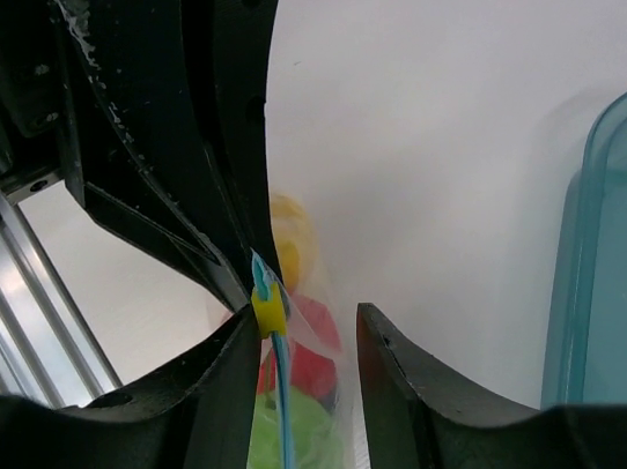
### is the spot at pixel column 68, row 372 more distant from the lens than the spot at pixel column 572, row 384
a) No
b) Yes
b

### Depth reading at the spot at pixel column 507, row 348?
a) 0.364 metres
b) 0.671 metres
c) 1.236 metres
a

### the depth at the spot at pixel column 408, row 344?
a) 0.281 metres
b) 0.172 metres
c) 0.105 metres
c

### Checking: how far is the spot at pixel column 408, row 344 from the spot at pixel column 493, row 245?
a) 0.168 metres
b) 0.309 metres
b

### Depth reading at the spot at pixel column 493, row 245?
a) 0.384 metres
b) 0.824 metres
a

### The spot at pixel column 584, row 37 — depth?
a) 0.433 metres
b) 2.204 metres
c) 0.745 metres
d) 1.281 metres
a

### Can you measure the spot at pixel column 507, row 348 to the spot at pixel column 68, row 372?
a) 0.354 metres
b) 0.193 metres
a

